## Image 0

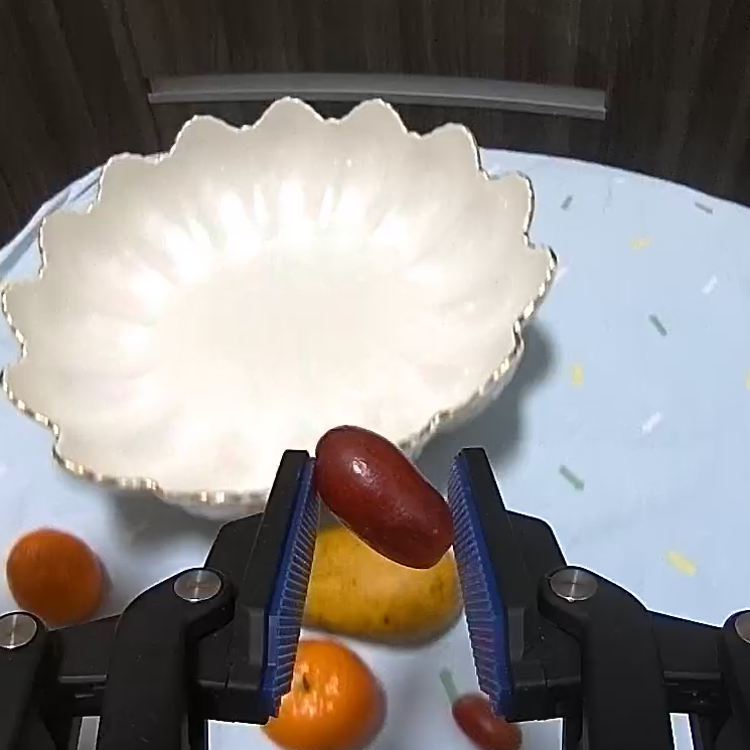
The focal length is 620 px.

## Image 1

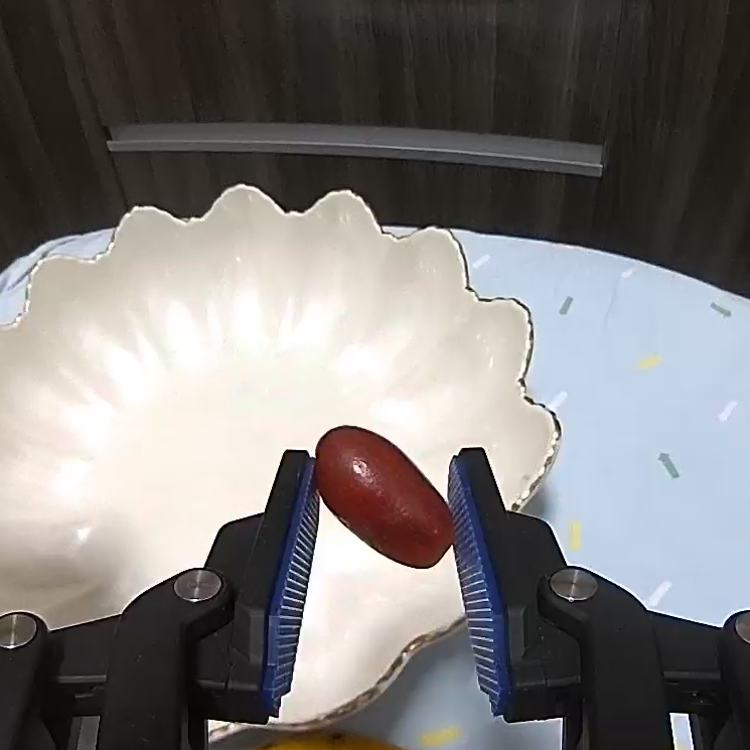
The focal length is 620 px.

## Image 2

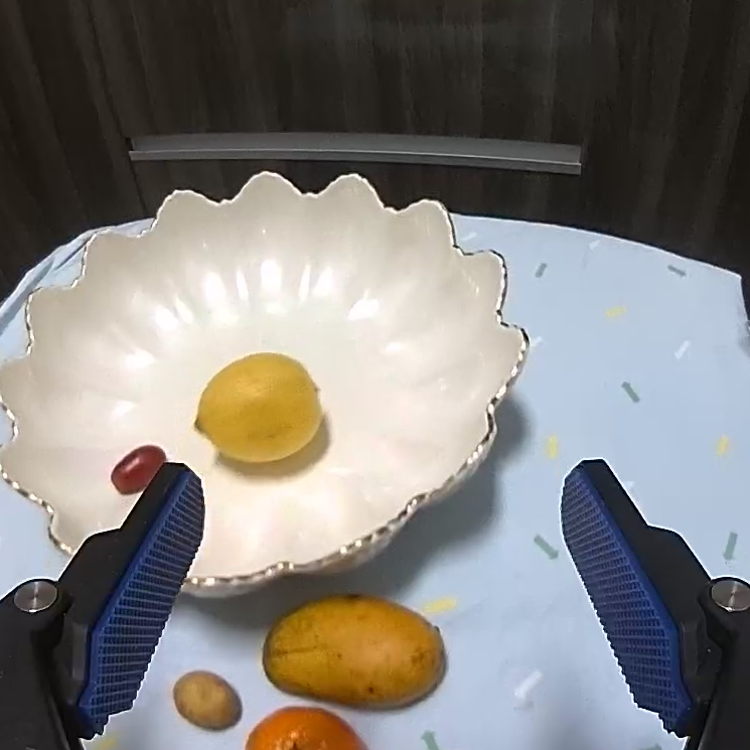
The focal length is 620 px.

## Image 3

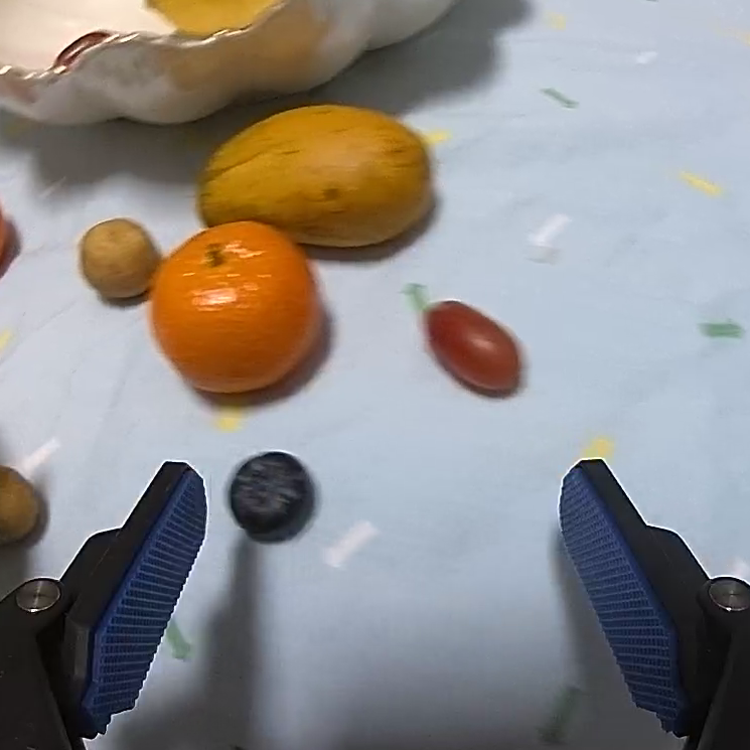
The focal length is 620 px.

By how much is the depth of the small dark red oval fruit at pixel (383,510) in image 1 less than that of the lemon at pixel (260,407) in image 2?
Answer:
7.0 in
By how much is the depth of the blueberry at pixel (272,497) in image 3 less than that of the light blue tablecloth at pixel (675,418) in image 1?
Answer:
6.2 in
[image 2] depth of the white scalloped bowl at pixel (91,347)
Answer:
14.0 in
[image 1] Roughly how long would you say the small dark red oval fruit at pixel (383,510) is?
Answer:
1.3 in
